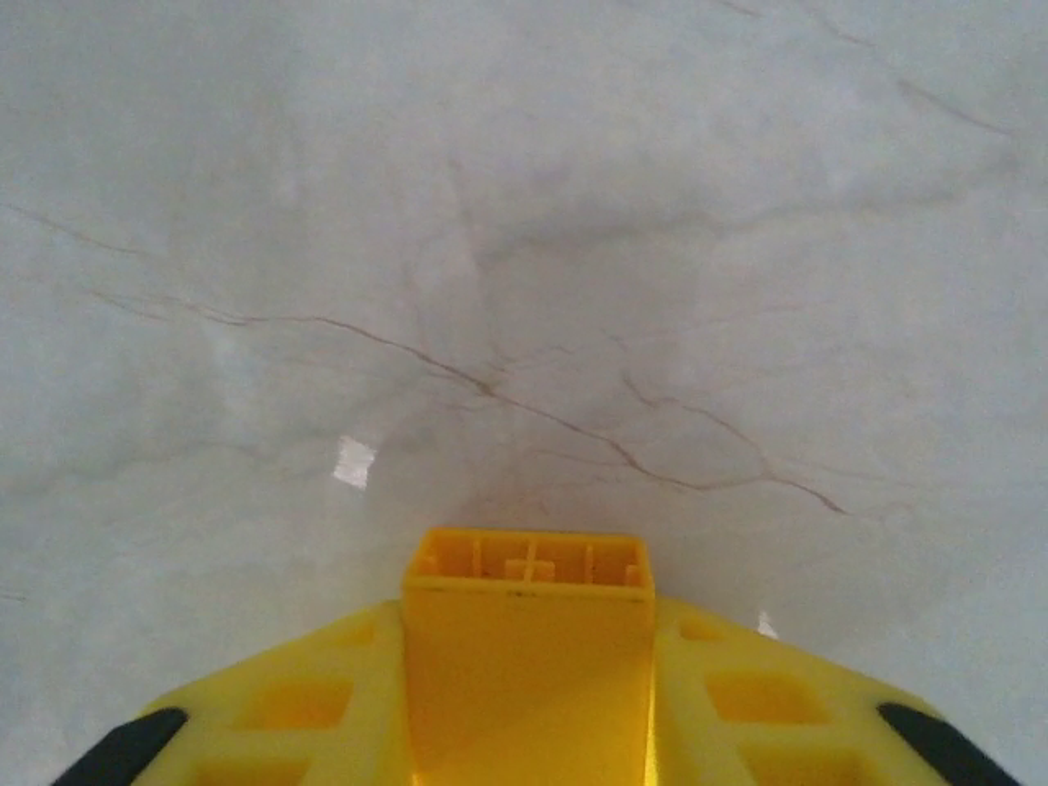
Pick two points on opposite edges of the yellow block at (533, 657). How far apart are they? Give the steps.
Physical span ~ 2.9 cm
Opposite edges: (406, 657), (650, 657)
Span in pixels = 650 - 406 = 244 px
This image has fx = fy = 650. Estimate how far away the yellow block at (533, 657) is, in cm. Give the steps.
Depth = focal length * physical span / span in pixels = 650 * 2.9 / 244 = 7.7 cm
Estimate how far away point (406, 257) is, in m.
0.086
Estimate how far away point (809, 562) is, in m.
0.090
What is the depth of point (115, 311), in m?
0.092
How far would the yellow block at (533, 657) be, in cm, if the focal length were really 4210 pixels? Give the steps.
Depth = focal length * physical span / span in pixels = 4210 * 2.9 / 244 = 50.0 cm
